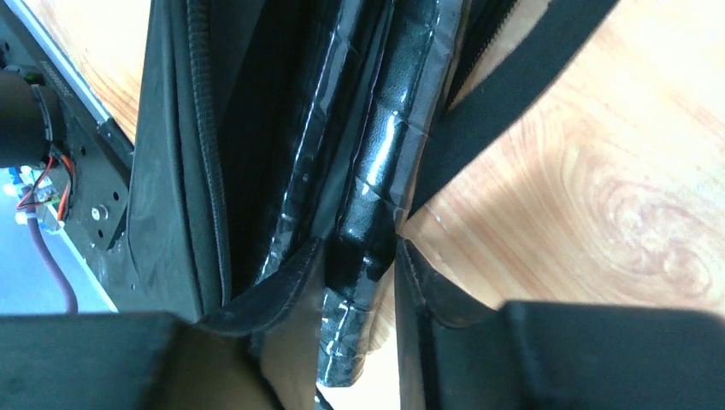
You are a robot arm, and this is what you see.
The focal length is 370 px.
Estimate the distance between the camera and the point at (123, 28). Measure in m. 0.21 metres
Give the 3D distance separating the point at (445, 169) and the point at (378, 175). Measure in m. 0.03 metres
In three-dimensional space, how far apart are the point at (40, 395) and the point at (123, 28)? Measure in m. 0.24 metres
For this image, determine the depth of the point at (445, 169). Measure in m. 0.14 metres
Kindly provide the distance between the point at (359, 137) and the point at (598, 73). Measure in m. 0.07 metres
